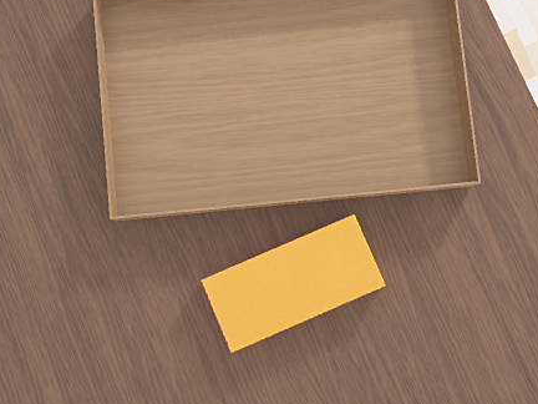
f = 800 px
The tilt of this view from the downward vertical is 4 degrees.
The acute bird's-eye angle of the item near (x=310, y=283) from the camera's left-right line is 23 degrees.
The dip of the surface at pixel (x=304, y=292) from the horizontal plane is 0 degrees.
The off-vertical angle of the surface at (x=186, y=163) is 90 degrees.
